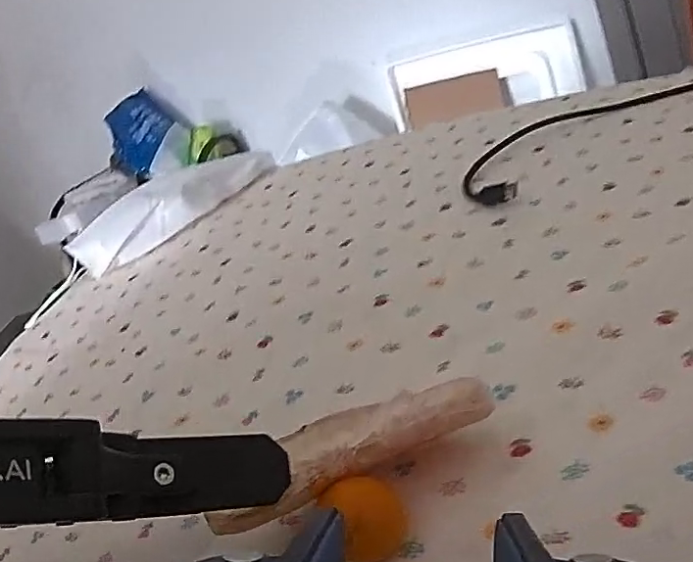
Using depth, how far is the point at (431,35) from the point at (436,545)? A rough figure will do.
Roughly 165 cm in a straight line.
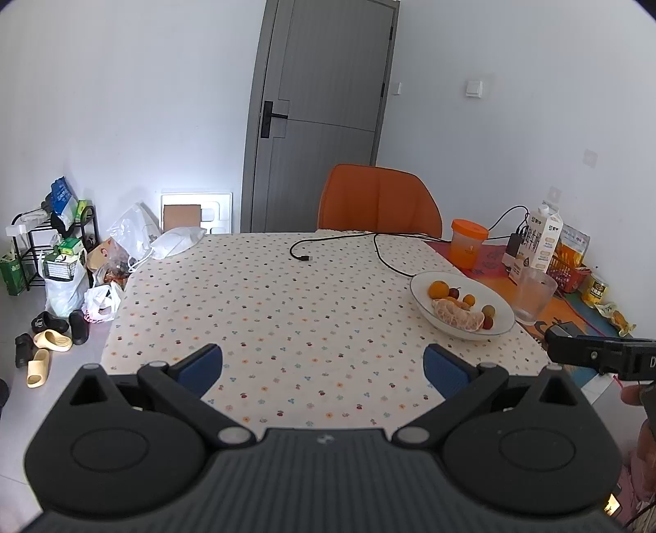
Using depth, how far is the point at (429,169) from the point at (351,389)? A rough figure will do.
Roughly 143 cm in a straight line.
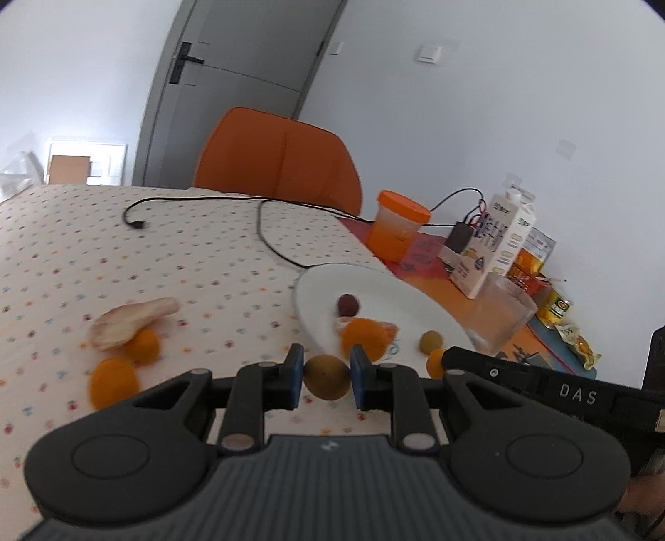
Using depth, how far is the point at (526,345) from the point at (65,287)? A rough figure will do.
Roughly 67 cm in a straight line.
